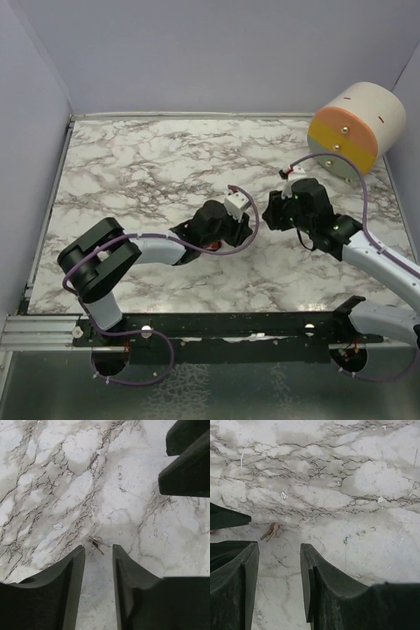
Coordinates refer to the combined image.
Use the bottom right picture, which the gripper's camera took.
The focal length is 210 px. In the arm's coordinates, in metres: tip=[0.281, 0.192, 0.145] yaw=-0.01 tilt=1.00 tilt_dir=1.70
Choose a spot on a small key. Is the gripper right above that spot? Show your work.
Small key: pixel (271, 531)
Where the gripper would land: (304, 545)
Error right in the picture ≈ -0.044 m
Error up in the picture ≈ 0.020 m
Picture right, in the arm's axes = (cos(yaw), sin(yaw)) = (cos(-0.01), sin(-0.01)) = (1.000, -0.010)
Picture up, in the arm's axes = (-sin(yaw), cos(yaw)) = (0.010, 1.000)
Move = error right × picture right + error up × picture up = -0.044 × (1.000, -0.010) + 0.020 × (0.010, 1.000) = (-0.044, 0.020) m
Goal = tip + move = (0.281, 0.192) + (-0.044, 0.020) = (0.237, 0.212) m
Length of the move = √((-0.044)² + 0.020²) = 0.048 m
Lined up (within 0.02 m)? 0.048 ≥ 0.02, so no
